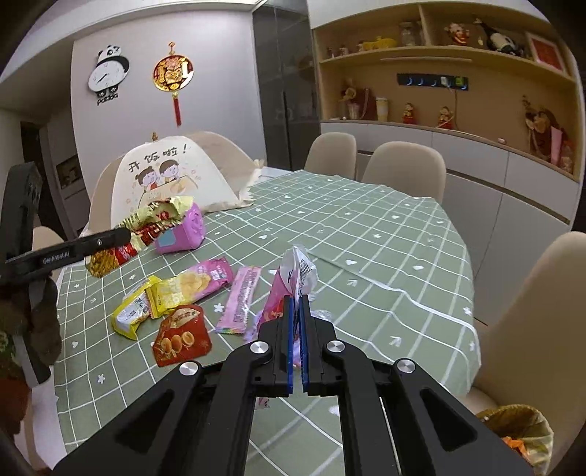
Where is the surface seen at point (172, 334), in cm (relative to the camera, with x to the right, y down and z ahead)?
(-13.9, 10.1, 22.0)

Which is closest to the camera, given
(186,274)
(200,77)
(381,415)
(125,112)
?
(381,415)

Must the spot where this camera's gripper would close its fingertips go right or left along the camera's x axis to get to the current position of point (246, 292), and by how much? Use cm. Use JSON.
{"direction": "left", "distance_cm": 6.3}

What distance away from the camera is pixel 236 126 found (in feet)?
6.297

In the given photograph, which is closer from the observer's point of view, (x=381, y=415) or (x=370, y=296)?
(x=381, y=415)

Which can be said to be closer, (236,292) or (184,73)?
(236,292)

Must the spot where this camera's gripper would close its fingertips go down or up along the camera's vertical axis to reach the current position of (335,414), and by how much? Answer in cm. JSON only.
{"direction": "down", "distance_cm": 10.9}

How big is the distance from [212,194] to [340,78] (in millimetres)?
1500

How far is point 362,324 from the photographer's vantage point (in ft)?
0.782

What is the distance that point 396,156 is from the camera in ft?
2.826

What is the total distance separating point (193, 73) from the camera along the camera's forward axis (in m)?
1.443

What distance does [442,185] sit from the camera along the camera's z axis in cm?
70.8

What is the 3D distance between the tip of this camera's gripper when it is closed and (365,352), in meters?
0.129

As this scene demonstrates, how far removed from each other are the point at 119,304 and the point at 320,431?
1.132 feet

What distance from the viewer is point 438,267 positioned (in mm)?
306

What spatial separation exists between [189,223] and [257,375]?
0.367 m

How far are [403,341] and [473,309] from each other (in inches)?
5.06

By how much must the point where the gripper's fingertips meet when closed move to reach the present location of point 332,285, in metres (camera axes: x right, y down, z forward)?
(0.051, 0.016, 0.173)

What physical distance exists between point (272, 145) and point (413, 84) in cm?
142.2

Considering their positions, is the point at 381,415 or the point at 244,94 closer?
the point at 381,415

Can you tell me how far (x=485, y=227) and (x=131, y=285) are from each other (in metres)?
1.327

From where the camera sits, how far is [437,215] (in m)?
0.457

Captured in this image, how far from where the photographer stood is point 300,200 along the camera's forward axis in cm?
57.9

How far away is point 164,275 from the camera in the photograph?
0.344m

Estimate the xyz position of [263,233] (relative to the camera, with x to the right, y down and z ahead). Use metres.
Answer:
(-0.057, -0.025, 0.439)

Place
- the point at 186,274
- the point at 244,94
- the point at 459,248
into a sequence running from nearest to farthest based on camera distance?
the point at 186,274, the point at 459,248, the point at 244,94

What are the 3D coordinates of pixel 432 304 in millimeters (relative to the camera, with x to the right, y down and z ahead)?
(180, 74, 248)
